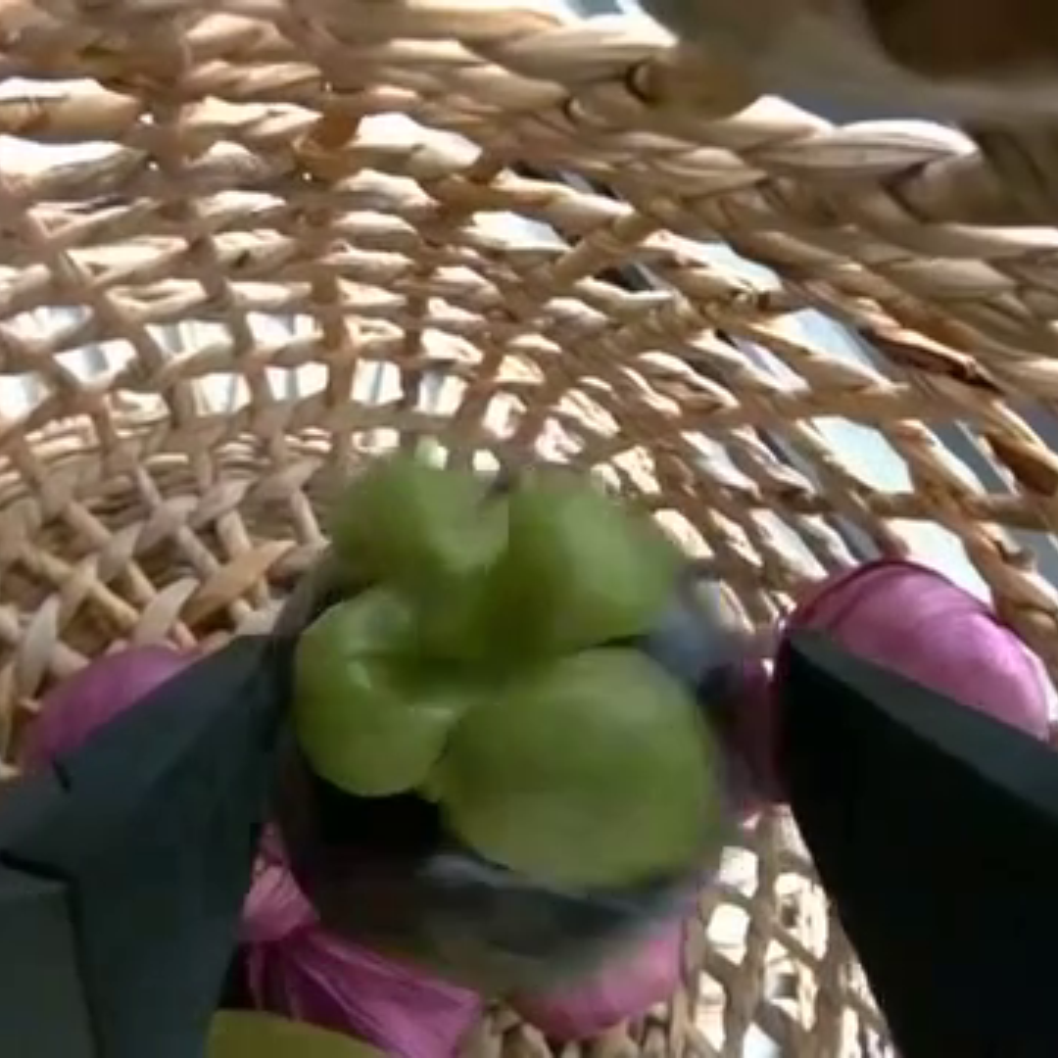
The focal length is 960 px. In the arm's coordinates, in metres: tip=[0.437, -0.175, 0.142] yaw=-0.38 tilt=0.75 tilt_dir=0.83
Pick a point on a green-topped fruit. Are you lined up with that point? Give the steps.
Green-topped fruit: at (506, 706)
Where the gripper would land, going straight down: (548, 683)
Offset right in the picture ≈ -0.010 m
Offset up in the picture ≈ -0.005 m
Picture right, in the arm's axes = (cos(yaw), sin(yaw)) = (cos(-0.38), sin(-0.38)) = (0.929, -0.371)
Picture up, in the arm's axes = (-sin(yaw), cos(yaw)) = (0.371, 0.929)
Move = offset right × picture right + offset up × picture up = -0.010 × (0.929, -0.371) + (-0.005) × (0.371, 0.929) = (-0.011, -0.001) m
Goal = tip + move = (0.437, -0.175) + (-0.011, -0.001) = (0.426, -0.176) m
Length of the move = √((-0.011)² + (-0.001)²) = 0.011 m
Lined up (within 0.02 m)? 0.011 < 0.02, so yes
